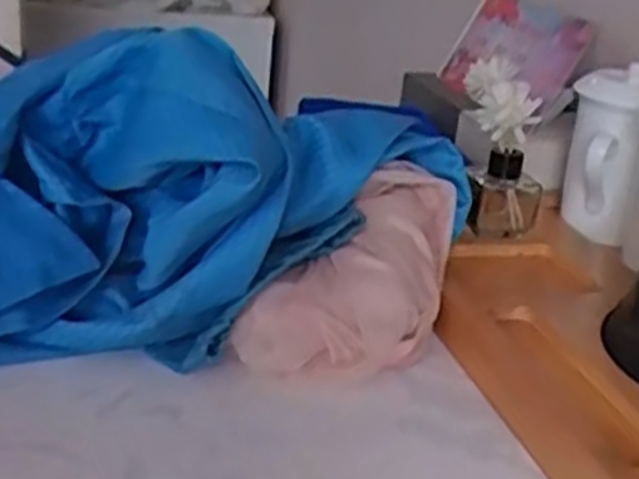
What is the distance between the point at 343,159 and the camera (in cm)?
53.8

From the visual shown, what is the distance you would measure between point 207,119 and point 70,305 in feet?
0.400

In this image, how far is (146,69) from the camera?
48.7 cm

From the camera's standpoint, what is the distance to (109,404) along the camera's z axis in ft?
1.484

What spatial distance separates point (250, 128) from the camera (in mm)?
459

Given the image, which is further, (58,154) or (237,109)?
(58,154)

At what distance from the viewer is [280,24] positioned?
199.6 centimetres

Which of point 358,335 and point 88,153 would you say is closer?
point 358,335

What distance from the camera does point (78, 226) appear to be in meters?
0.518

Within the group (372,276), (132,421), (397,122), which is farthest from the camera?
(397,122)

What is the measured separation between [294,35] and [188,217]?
1.663 metres

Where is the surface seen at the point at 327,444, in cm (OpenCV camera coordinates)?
(0.4, 9.8, 43.2)

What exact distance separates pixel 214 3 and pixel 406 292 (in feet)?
5.083

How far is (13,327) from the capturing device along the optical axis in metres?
0.466

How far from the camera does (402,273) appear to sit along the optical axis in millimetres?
494

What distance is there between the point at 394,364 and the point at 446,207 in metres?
0.114

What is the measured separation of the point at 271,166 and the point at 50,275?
0.132 m

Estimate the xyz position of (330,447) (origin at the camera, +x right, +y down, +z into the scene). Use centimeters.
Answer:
(0.5, 9.9, 43.1)

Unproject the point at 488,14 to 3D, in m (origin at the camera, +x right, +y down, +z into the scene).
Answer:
(0.161, -0.214, 0.855)

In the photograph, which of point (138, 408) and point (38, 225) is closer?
point (138, 408)

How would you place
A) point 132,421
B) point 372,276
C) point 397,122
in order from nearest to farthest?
point 132,421, point 372,276, point 397,122

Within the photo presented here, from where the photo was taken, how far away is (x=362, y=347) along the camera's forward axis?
1.554ft

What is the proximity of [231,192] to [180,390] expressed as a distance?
4.24 inches
